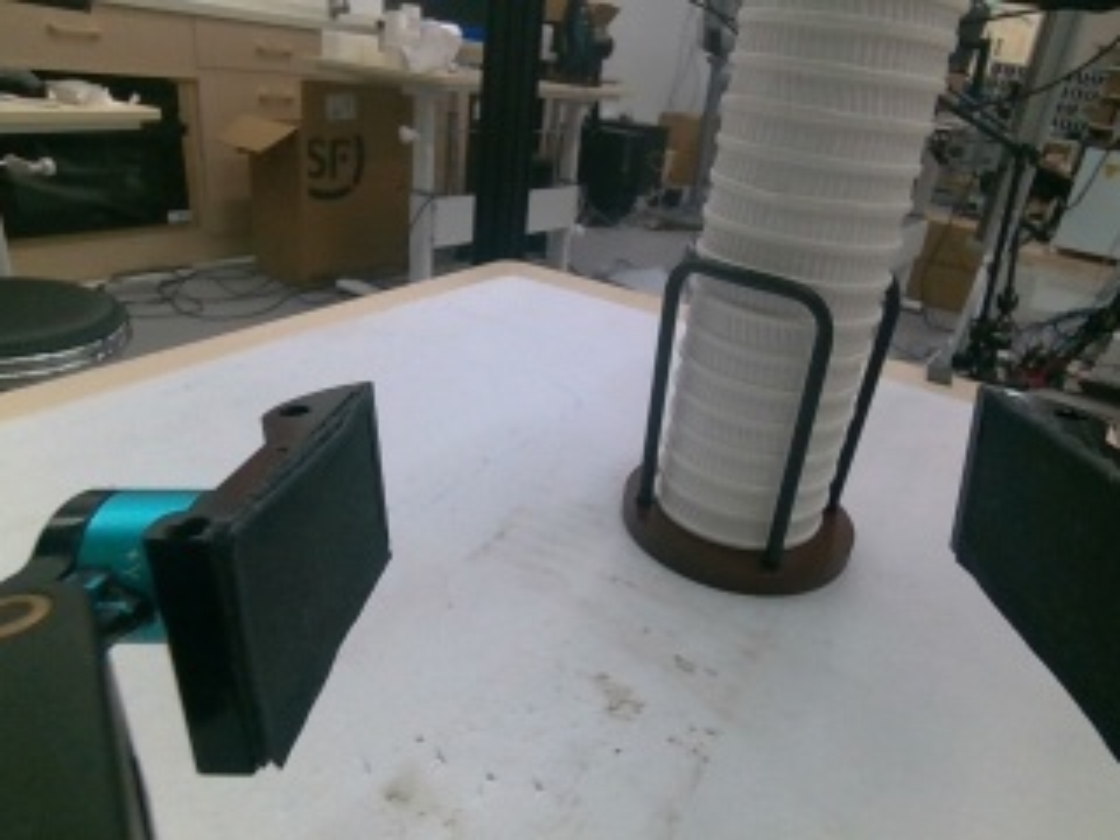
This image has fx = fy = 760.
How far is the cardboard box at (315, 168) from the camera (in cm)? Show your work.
Actual size ≈ 62.9 cm
Edges: (315, 82), (315, 285)
Size in the image = 285 - 82 = 203 px
Distance from the camera = focal length * actual size / size in the image = 760 * 62.9 / 203 = 235.5 cm
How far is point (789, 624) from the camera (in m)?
0.299
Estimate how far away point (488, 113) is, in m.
1.420
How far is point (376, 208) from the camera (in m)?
2.593
